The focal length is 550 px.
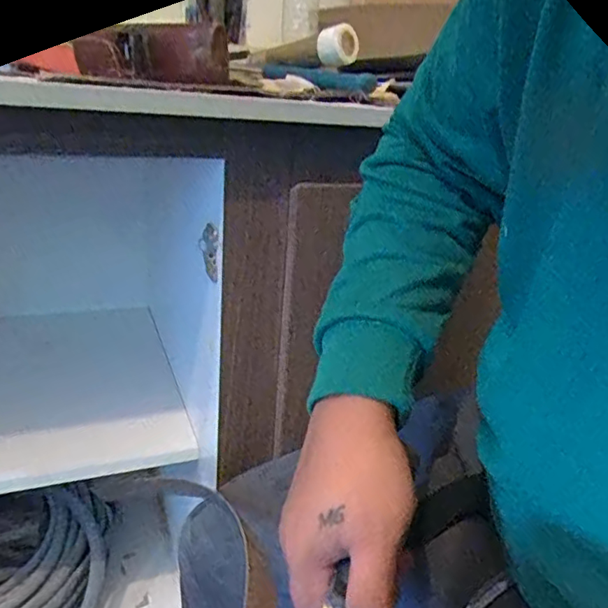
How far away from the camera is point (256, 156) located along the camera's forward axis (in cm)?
46.2

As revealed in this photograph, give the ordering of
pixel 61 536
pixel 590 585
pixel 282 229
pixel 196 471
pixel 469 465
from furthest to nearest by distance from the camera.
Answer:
pixel 61 536 > pixel 196 471 > pixel 282 229 > pixel 469 465 > pixel 590 585

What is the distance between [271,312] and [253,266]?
0.167 feet

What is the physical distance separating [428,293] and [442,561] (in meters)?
0.19

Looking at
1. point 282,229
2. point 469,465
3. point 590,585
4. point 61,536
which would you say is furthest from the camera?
point 61,536

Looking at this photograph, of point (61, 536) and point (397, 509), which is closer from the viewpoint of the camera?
point (397, 509)

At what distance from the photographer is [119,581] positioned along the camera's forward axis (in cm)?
93.1

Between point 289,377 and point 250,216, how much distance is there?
167 millimetres

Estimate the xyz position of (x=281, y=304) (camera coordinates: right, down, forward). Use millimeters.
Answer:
(-22, 0, 532)

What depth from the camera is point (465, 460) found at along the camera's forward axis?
450 millimetres

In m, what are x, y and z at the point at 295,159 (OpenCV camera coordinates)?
(-0.008, -0.125, 0.479)

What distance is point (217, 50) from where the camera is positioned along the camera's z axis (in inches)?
17.99

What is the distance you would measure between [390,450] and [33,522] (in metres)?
0.93

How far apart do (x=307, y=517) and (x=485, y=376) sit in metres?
0.13

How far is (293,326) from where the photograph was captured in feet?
1.74

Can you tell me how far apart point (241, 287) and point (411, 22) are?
0.73m

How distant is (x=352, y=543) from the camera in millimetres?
280

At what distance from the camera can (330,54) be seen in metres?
0.50

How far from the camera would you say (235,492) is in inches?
20.77

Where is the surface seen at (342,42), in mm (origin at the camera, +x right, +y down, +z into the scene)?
(35, -236, 499)

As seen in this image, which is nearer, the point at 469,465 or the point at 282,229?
the point at 469,465

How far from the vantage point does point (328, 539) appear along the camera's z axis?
0.29 metres

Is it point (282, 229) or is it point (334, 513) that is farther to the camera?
point (282, 229)
